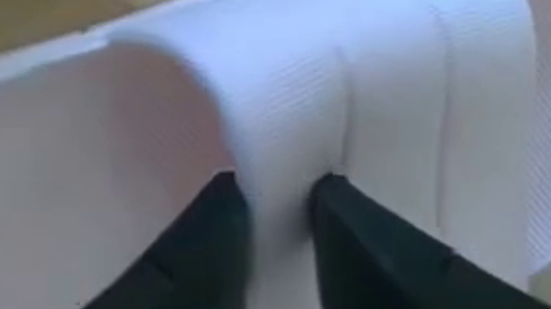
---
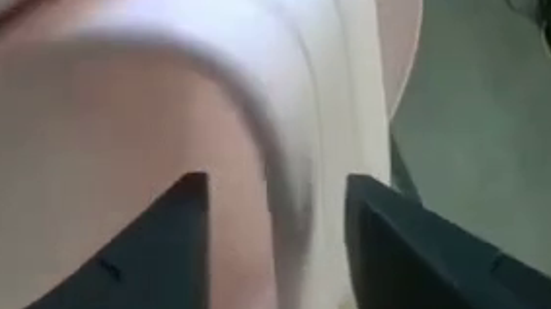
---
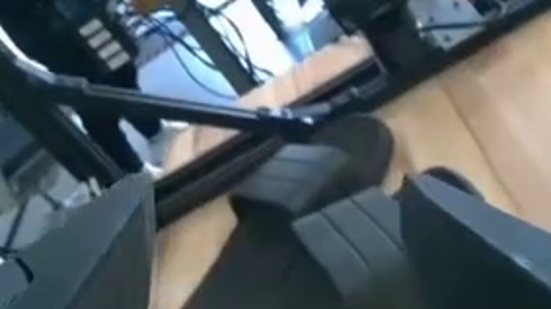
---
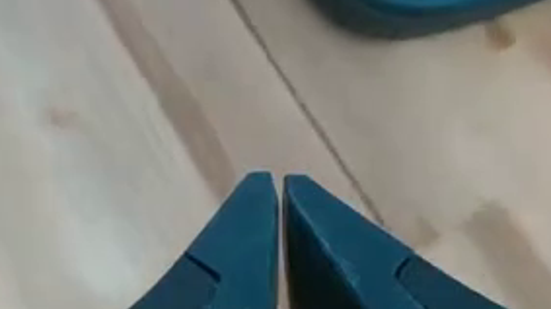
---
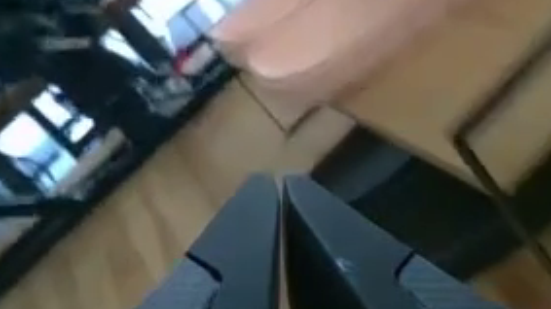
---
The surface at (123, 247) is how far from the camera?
Approximately 0.723 m.
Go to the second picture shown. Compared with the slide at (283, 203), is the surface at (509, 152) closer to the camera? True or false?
False.
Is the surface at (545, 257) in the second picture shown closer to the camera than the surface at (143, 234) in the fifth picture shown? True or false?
False.
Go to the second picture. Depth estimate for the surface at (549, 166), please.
Approximately 3.011 m.
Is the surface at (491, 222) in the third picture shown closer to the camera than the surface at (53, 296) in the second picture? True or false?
False.
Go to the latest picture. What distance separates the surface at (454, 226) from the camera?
Approximately 0.418 m.
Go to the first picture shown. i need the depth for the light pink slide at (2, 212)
Approximately 0.136 m.
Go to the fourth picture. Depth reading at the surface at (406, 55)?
Approximately 0.241 m.
